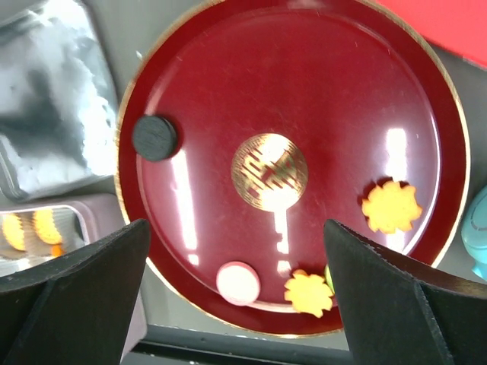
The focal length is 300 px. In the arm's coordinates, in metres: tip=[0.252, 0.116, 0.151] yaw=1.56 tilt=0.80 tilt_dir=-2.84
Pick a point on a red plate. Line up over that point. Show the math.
Red plate: pixel (330, 83)
Spot straight below the gripper: (281, 191)
Error right in the picture ≈ 0.040 m
Error up in the picture ≈ 0.093 m
Picture right, in the arm's axes = (cos(yaw), sin(yaw)) = (cos(1.56), sin(1.56)) = (0.011, 1.000)
Picture up, in the arm's axes = (-sin(yaw), cos(yaw)) = (-1.000, 0.011)
Move = error right × picture right + error up × picture up = 0.040 × (0.011, 1.000) + 0.093 × (-1.000, 0.011) = (-0.093, 0.041) m
Target = tip + move = (0.252, 0.116) + (-0.093, 0.041) = (0.159, 0.157) m
Length of the move = √((-0.093)² + 0.041²) = 0.102 m
Lined up before moving (within 0.02 m)? 0.102 ≥ 0.02, so no
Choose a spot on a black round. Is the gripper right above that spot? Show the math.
Black round: pixel (154, 137)
Spot straight below the gripper: (281, 191)
Error right in the picture ≈ -0.120 m
Error up in the picture ≈ 0.049 m
Picture right, in the arm's axes = (cos(yaw), sin(yaw)) = (cos(1.56), sin(1.56)) = (0.011, 1.000)
Picture up, in the arm's axes = (-sin(yaw), cos(yaw)) = (-1.000, 0.011)
Move = error right × picture right + error up × picture up = -0.120 × (0.011, 1.000) + 0.049 × (-1.000, 0.011) = (-0.050, -0.119) m
Target = tip + move = (0.252, 0.116) + (-0.050, -0.119) = (0.202, -0.003) m
Length of the move = √((-0.050)² + (-0.119)²) = 0.129 m
Lined up (within 0.02 m)? 0.129 ≥ 0.02, so no
